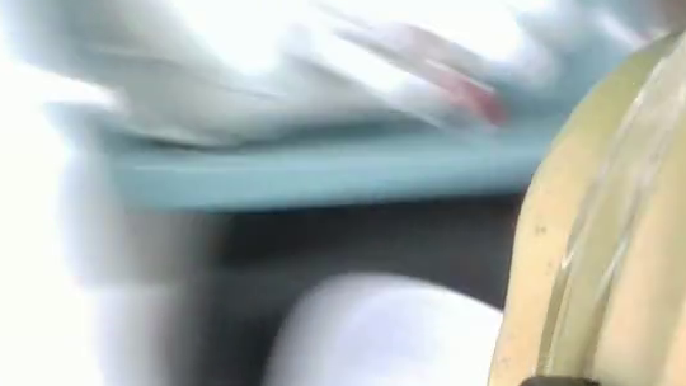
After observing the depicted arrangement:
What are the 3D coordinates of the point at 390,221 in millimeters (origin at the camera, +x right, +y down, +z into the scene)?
(18, 11, 450)

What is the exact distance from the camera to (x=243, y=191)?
38.1 centimetres

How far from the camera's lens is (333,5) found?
1.293 feet

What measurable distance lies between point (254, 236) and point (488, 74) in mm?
102

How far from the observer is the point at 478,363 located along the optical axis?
1.496ft

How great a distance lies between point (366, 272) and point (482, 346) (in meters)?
0.06

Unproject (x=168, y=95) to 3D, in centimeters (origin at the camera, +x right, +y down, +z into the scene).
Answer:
(-5.7, -3.2, 37.4)

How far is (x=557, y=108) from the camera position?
1.424ft

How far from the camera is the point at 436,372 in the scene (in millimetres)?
447

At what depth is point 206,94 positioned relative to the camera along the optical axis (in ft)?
1.23

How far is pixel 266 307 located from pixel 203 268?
0.03m

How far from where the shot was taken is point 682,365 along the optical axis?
3.90 inches

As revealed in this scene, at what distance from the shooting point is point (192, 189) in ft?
1.24

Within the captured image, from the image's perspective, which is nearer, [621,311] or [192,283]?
[621,311]

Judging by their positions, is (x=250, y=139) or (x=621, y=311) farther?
(x=250, y=139)

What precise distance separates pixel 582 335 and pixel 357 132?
293mm

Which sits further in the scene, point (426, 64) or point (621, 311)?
point (426, 64)

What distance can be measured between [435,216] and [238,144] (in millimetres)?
104

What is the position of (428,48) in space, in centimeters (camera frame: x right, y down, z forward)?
(3.0, -5.1, 41.1)

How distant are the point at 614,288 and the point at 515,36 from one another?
1.016 feet

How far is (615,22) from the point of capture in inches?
17.09
